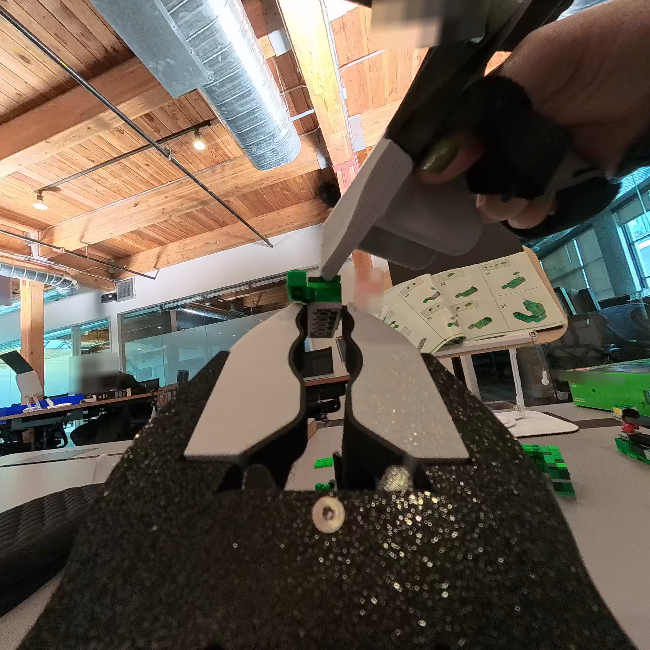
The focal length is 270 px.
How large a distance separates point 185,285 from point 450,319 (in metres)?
5.222

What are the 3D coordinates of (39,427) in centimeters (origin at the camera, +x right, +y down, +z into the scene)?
(-295.2, 106.0, 282.3)

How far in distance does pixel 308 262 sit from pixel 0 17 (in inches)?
132.26

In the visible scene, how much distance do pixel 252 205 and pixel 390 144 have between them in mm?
4657

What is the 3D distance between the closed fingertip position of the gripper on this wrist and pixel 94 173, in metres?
4.425

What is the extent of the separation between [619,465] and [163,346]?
570.5 cm

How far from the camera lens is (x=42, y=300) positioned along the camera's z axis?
160.59 inches

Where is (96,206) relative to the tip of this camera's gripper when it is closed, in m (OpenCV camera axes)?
(-3.135, -1.615, 3.600)

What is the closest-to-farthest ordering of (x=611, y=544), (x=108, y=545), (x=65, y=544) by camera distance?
(x=108, y=545) → (x=611, y=544) → (x=65, y=544)

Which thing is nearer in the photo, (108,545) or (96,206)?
(108,545)

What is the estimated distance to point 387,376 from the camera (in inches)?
3.34

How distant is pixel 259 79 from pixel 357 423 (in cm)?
229.8

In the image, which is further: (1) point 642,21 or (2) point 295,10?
(2) point 295,10

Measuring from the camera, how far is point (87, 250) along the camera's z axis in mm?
4409

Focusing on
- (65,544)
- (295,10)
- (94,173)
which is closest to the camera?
(65,544)

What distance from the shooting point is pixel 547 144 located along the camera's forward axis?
0.326ft

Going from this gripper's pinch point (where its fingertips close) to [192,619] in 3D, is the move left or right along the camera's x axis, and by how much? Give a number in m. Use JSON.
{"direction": "left", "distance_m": 0.019}

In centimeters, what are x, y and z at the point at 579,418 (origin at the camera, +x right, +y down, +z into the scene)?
(47.4, 17.4, 50.8)

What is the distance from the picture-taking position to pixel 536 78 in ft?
0.318

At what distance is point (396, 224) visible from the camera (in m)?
0.111

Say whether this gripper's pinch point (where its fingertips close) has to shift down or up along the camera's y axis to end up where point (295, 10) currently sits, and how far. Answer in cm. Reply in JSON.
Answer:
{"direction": "up", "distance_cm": 183.2}

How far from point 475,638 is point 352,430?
0.040 m

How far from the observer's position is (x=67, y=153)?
2877mm

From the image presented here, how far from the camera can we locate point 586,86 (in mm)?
100

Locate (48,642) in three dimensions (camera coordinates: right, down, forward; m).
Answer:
(-0.040, 0.046, 0.039)

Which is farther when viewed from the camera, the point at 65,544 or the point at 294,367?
the point at 65,544

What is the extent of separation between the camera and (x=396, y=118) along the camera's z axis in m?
0.095
